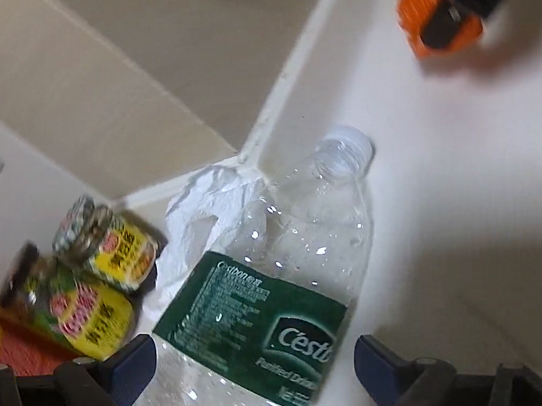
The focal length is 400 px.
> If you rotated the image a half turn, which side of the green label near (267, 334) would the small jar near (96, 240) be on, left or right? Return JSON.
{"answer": "right"}
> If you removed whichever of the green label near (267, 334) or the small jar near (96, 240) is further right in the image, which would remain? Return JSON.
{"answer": "the small jar"}
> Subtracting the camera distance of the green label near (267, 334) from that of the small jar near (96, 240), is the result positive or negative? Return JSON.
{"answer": "positive"}
